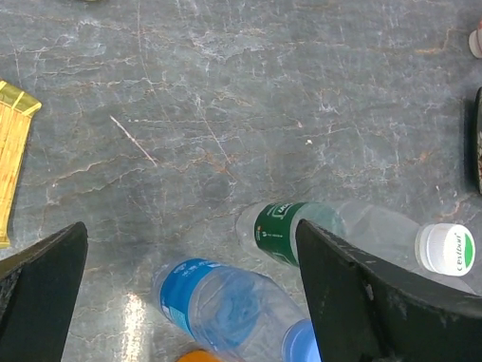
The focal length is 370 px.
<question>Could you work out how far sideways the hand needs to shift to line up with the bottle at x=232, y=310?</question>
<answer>right 2.6cm</answer>
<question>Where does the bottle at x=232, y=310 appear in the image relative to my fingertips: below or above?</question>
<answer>below</answer>
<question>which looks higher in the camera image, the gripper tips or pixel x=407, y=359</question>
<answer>the gripper tips</answer>
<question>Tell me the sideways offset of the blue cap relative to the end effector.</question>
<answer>right 5.5cm</answer>
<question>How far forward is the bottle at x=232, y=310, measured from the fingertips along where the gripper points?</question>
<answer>1.0cm</answer>
